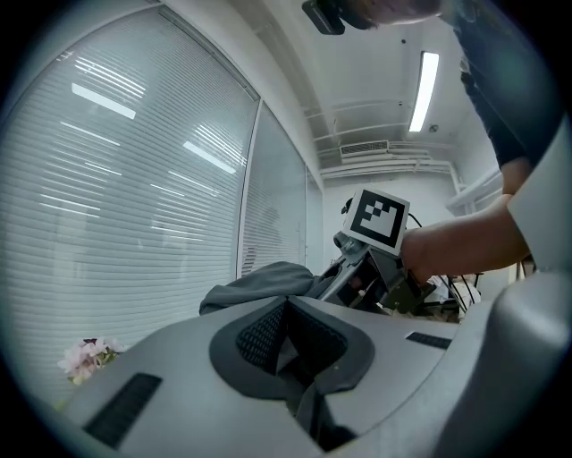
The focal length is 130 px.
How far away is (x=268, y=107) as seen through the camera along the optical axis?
3.073ft

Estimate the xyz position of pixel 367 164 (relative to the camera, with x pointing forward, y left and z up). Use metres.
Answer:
(2.014, -1.442, 1.179)

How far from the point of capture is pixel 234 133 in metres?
0.66

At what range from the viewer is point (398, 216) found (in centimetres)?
11.8

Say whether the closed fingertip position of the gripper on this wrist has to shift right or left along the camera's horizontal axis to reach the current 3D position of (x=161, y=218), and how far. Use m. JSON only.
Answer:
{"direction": "left", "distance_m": 0.440}

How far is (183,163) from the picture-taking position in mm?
431

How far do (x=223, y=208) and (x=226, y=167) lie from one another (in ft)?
0.72

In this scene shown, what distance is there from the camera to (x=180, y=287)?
1.364 ft

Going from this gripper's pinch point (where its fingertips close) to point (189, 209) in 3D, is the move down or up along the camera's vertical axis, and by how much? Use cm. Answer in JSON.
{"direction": "up", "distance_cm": 13.8}

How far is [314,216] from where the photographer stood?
1885mm

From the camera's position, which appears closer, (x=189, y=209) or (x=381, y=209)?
(x=381, y=209)

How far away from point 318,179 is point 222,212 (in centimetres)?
200.4

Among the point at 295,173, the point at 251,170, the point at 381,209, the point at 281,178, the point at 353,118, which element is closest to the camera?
the point at 381,209

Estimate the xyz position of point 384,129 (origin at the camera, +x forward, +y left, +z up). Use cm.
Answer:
(167.7, -170.6, 175.8)

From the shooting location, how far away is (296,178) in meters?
1.38

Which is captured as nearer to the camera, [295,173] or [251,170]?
[251,170]

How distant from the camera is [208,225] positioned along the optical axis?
0.55 meters

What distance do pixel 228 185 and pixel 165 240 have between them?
390mm

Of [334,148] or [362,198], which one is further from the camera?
[334,148]

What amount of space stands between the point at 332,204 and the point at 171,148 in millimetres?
2450

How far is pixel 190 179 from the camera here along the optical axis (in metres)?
0.47

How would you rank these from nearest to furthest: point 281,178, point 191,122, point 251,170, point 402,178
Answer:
point 191,122
point 251,170
point 281,178
point 402,178

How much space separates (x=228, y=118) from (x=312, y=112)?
5.992 ft

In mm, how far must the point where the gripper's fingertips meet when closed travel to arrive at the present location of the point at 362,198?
119

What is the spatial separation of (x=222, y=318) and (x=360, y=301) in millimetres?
153

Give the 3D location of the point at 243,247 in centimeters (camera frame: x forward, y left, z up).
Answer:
(69.8, 22.5, -8.7)

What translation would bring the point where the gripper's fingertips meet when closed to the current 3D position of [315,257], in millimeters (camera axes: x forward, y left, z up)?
(1745, -405, -316)
